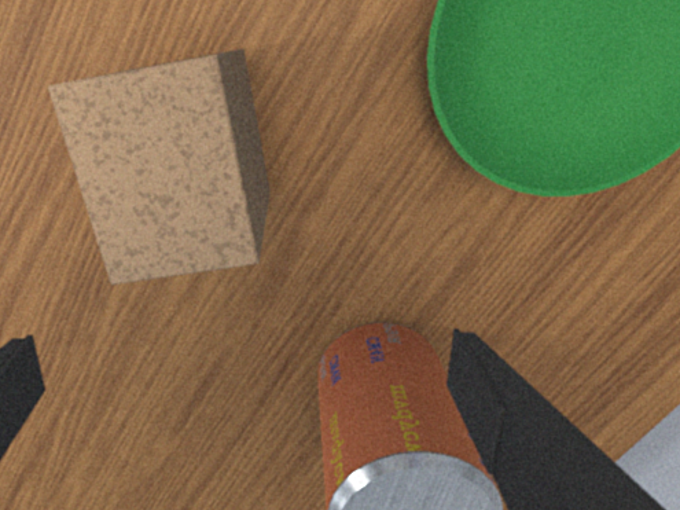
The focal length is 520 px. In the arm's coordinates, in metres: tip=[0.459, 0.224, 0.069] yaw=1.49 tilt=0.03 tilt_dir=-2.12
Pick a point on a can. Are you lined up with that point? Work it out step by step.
Can: at (400, 458)
Spot straight below the gripper: (271, 186)
Offset right in the picture ≈ 0.054 m
Offset up in the picture ≈ -0.084 m
Picture right, in the arm's axes = (cos(yaw), sin(yaw)) = (cos(1.49), sin(1.49)) = (0.081, 0.997)
Picture up, in the arm's axes = (-sin(yaw), cos(yaw)) = (-0.997, 0.081)
Move = offset right × picture right + offset up × picture up = 0.054 × (0.081, 0.997) + (-0.084) × (-0.997, 0.081) = (0.088, 0.047) m
New position = tip + move = (0.459, 0.224) + (0.088, 0.047) = (0.547, 0.271) m
Length of the move = √(0.088² + 0.047²) = 0.100 m
Lined up (within 0.02 m)? 0.100 ≥ 0.02, so no
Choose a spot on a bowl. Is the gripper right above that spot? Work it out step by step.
Bowl: at (576, 47)
Spot straight below the gripper: (271, 186)
Offset right in the picture ≈ 0.145 m
Offset up in the picture ≈ 0.067 m
Picture right, in the arm's axes = (cos(yaw), sin(yaw)) = (cos(1.49), sin(1.49)) = (0.081, 0.997)
Picture up, in the arm's axes = (-sin(yaw), cos(yaw)) = (-0.997, 0.081)
Move = offset right × picture right + offset up × picture up = 0.145 × (0.081, 0.997) + 0.067 × (-0.997, 0.081) = (-0.055, 0.150) m
New position = tip + move = (0.459, 0.224) + (-0.055, 0.150) = (0.404, 0.374) m
Length of the move = √((-0.055)² + 0.150²) = 0.160 m
Lined up (within 0.02 m)? 0.160 ≥ 0.02, so no
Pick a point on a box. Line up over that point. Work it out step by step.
Box: at (169, 165)
Spot straight below the gripper: (271, 186)
Offset right in the picture ≈ -0.031 m
Offset up in the picture ≈ 0.034 m
Picture right, in the arm's axes = (cos(yaw), sin(yaw)) = (cos(1.49), sin(1.49)) = (0.081, 0.997)
Picture up, in the arm's axes = (-sin(yaw), cos(yaw)) = (-0.997, 0.081)
Move = offset right × picture right + offset up × picture up = -0.031 × (0.081, 0.997) + 0.034 × (-0.997, 0.081) = (-0.036, -0.028) m
New position = tip + move = (0.459, 0.224) + (-0.036, -0.028) = (0.423, 0.196) m
Length of the move = √((-0.036)² + (-0.028)²) = 0.046 m
Lined up before moving (within 0.02 m)? 0.046 ≥ 0.02, so no
